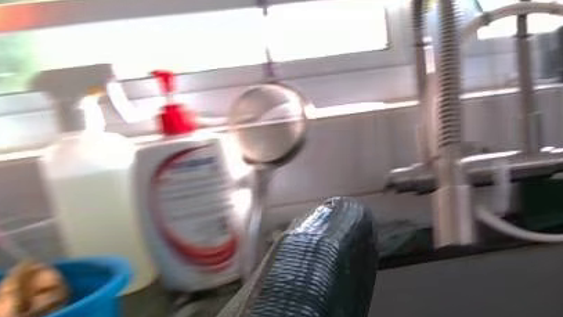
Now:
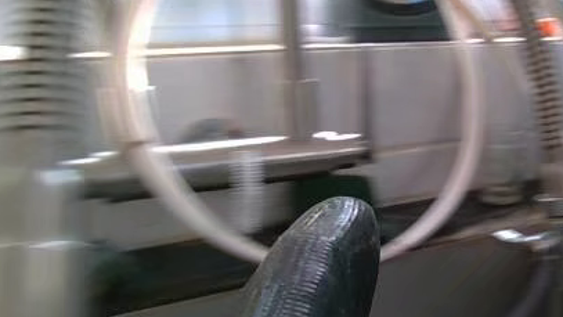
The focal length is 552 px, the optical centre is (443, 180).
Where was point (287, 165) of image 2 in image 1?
[522, 170]
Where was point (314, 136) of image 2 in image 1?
[540, 150]
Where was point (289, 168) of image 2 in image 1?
[523, 172]
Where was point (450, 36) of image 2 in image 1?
out of view
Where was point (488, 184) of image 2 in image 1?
out of view
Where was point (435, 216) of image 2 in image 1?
out of view
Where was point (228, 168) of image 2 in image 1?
[488, 171]
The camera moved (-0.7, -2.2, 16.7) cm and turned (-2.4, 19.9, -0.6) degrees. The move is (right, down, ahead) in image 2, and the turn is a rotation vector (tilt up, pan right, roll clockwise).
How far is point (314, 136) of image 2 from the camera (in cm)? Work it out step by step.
In image 1: (540, 150)
Lens distortion: small
With the camera's turn undone = (540, 150) rotated by (2.4, -19.9, 0.6) degrees = (347, 127)
Disparity in x = 347 - 314 = 33 px
Pixels from centre = 347 - 443 = -96 px
Depth = (focal length * move right - pixels from centre * move ahead) / disparity = (552 * (-0.7) - (-96) * 16.7) / 33 = (-386.4 - (-1603.2)) / 33 = 1216.8 / 33 = 36.9 cm
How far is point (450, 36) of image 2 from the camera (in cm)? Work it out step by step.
In image 1: out of view, so can't triangulate
Depth ≈ 44.6 cm
